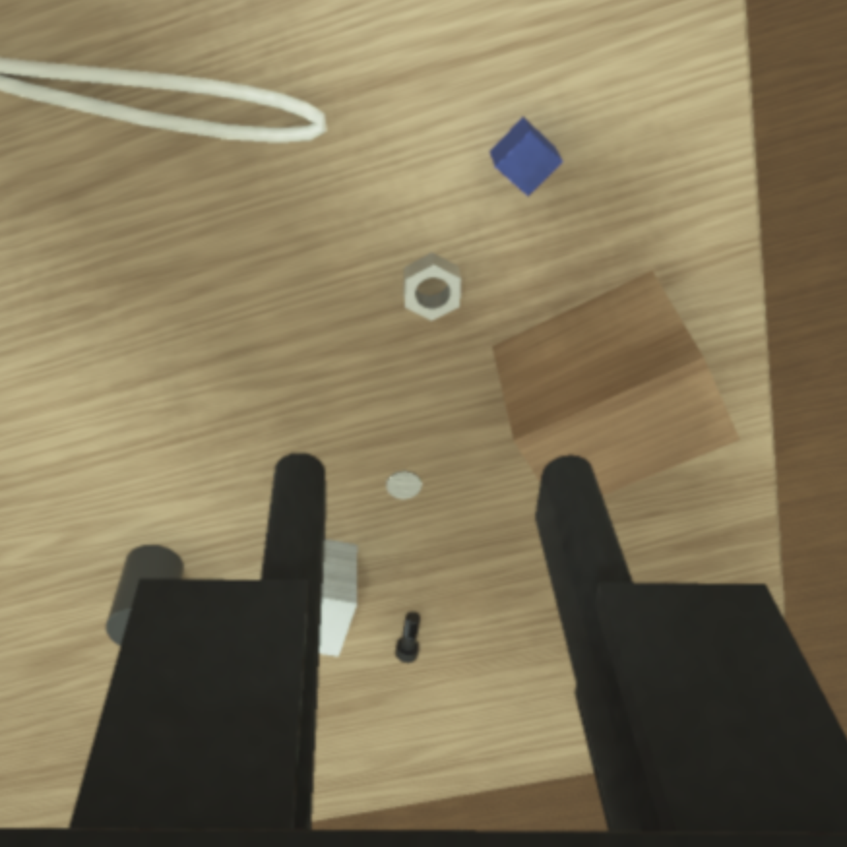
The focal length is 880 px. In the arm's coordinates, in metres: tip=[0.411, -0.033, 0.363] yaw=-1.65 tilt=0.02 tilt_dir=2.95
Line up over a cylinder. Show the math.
Cylinder: pixel (134, 568)
Where the gripper would land: (383, 2)
Offset right in the image ≈ -0.135 m
Offset up in the image ≈ -0.306 m
Image right, in the arm's axes = (cos(yaw), sin(yaw)) = (cos(-1.65), sin(-1.65)) = (-0.079, -0.997)
Image up, in the arm's axes = (-sin(yaw), cos(yaw)) = (0.997, -0.079)
Move = offset right * image right + offset up * image up = -0.135 * (-0.079, -0.997) + (-0.306) * (0.997, -0.079) = (-0.294, 0.159) m
New position = tip + move = (0.411, -0.033) + (-0.294, 0.159) = (0.117, 0.126) m
Distance to move = sqrt((-0.294)^2 + 0.159^2) = 0.334 m
Lined up to begin with (within 0.02 m)? 0.334 >= 0.02, so no
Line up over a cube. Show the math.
Cube: pixel (526, 156)
Where the gripper would land: (383, 2)
Offset right in the image ≈ 0.062 m
Offset up in the image ≈ -0.056 m
Image right, in the arm's axes = (cos(yaw), sin(yaw)) = (cos(-1.65), sin(-1.65)) = (-0.079, -0.997)
Image up, in the arm's axes = (-sin(yaw), cos(yaw)) = (0.997, -0.079)
Move = offset right * image right + offset up * image up = 0.062 * (-0.079, -0.997) + (-0.056) * (0.997, -0.079) = (-0.061, -0.057) m
New position = tip + move = (0.411, -0.033) + (-0.061, -0.057) = (0.350, -0.090) m
Distance to move = sqrt((-0.061)^2 + (-0.057)^2) = 0.083 m
Lined up to begin with (within 0.02 m)? 0.083 >= 0.02, so no
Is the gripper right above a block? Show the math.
Block: pixel (613, 388)
Where the gripper would land: (383, 2)
Offset right in the image ≈ 0.100 m
Offset up in the image ≈ -0.139 m
Image right, in the arm's axes = (cos(yaw), sin(yaw)) = (cos(-1.65), sin(-1.65)) = (-0.079, -0.997)
Image up, in the arm's axes = (-sin(yaw), cos(yaw)) = (0.997, -0.079)
Move = offset right * image right + offset up * image up = 0.100 * (-0.079, -0.997) + (-0.139) * (0.997, -0.079) = (-0.146, -0.089) m
New position = tip + move = (0.411, -0.033) + (-0.146, -0.089) = (0.265, -0.122) m
Distance to move = sqrt((-0.146)^2 + (-0.089)^2) = 0.171 m
Lined up (within 0.02 m)? 0.171 >= 0.02, so no
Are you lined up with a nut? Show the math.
Nut: pixel (439, 301)
Where the gripper would land: (383, 2)
Offset right in the image ≈ 0.031 m
Offset up in the image ≈ -0.133 m
Image right, in the arm's axes = (cos(yaw), sin(yaw)) = (cos(-1.65), sin(-1.65)) = (-0.079, -0.997)
Image up, in the arm's axes = (-sin(yaw), cos(yaw)) = (0.997, -0.079)
Move = offset right * image right + offset up * image up = 0.031 * (-0.079, -0.997) + (-0.133) * (0.997, -0.079) = (-0.135, -0.020) m
New position = tip + move = (0.411, -0.033) + (-0.135, -0.020) = (0.276, -0.053) m
Distance to move = sqrt((-0.135)^2 + (-0.020)^2) = 0.136 m
Lined up (within 0.02 m)? 0.136 >= 0.02, so no
